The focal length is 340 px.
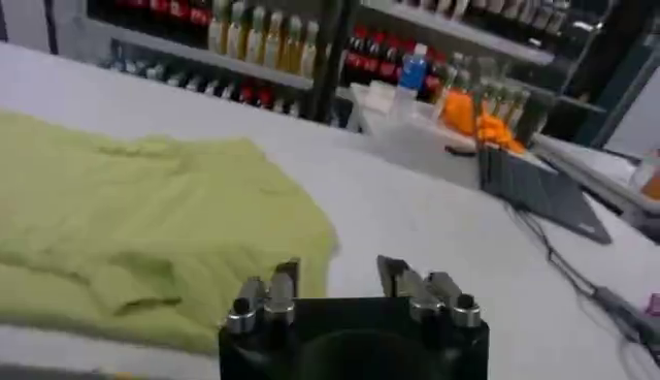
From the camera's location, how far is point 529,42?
1.478 meters

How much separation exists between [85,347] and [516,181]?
791mm

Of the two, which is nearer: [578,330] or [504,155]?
[578,330]

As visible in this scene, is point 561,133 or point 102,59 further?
point 561,133

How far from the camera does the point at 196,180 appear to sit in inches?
16.39

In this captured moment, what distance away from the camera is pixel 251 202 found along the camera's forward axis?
0.412 metres

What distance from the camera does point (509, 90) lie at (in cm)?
151.9

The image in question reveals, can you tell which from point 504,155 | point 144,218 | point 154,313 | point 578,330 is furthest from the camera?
point 504,155

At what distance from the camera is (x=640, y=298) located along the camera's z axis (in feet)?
1.599

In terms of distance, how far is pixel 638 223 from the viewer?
39.74 inches

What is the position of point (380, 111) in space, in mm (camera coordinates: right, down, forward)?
(139, -258, 1031)

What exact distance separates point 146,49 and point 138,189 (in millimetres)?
1412

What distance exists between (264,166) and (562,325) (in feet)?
1.385

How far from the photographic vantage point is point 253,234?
14.28 inches

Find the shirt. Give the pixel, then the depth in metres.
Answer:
[125,228], 0.315 metres

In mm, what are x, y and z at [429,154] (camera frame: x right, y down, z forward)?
(224, -99, 803)

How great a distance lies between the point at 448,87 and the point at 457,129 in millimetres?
450

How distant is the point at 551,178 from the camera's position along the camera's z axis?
859 millimetres
